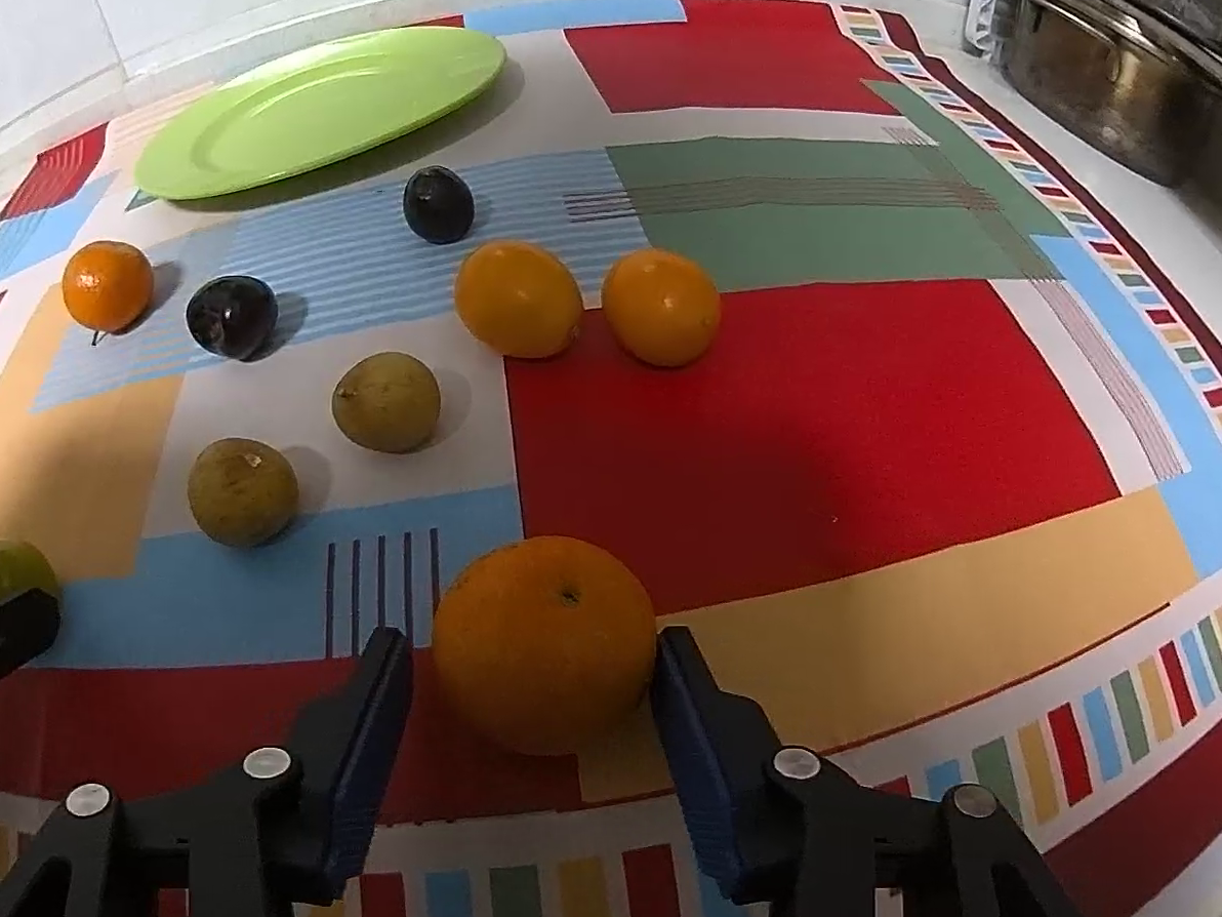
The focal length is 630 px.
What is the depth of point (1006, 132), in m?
0.266
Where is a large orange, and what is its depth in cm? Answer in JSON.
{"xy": [544, 642], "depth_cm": 9.9}
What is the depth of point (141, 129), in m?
0.353
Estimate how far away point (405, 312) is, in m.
0.197
